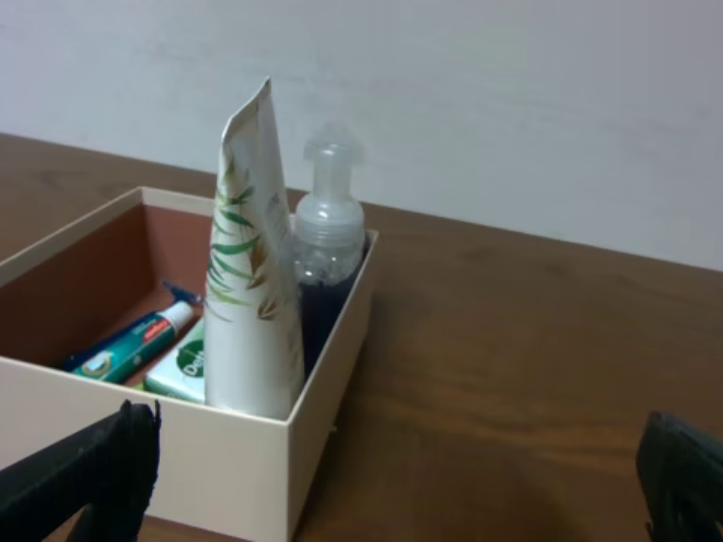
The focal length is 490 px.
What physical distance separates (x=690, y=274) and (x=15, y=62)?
868 mm

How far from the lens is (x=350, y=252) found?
0.976 ft

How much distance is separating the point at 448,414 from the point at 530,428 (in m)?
0.057

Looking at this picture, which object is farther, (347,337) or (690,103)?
(690,103)

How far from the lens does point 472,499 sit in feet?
0.907

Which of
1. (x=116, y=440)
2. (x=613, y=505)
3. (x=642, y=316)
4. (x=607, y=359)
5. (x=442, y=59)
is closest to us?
(x=116, y=440)

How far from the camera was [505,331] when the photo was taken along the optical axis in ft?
1.368

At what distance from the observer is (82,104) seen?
648 millimetres

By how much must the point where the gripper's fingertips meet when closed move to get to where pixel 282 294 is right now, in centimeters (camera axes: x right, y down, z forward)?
(-3.6, -2.6, 9.1)

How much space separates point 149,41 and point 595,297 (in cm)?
57.7

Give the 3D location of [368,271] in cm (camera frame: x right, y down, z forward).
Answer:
(0.5, 0.0, 32.8)

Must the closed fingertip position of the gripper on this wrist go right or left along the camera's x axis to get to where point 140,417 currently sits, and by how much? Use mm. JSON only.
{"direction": "left", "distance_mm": 47}

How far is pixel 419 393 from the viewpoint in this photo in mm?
346

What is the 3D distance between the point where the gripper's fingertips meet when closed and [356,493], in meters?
0.203

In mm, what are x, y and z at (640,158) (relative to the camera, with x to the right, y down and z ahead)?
(311, -125, 520)

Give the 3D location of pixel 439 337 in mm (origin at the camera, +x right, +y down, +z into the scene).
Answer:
(65, 56, 403)

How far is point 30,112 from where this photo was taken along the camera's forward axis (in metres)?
0.672

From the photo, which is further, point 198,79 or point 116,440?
point 198,79

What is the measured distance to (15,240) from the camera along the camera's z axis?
18.54 inches

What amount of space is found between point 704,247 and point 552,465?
0.410 metres

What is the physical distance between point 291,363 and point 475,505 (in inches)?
5.90

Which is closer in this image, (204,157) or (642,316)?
(642,316)

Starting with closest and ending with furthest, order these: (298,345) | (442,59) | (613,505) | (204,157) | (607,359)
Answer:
(298,345) < (613,505) < (607,359) < (442,59) < (204,157)

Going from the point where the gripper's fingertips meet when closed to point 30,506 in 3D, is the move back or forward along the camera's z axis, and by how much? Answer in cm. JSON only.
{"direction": "back", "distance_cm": 2.7}

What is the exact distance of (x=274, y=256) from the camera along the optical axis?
176 mm

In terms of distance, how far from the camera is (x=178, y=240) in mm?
398

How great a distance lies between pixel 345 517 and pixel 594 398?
0.682 feet
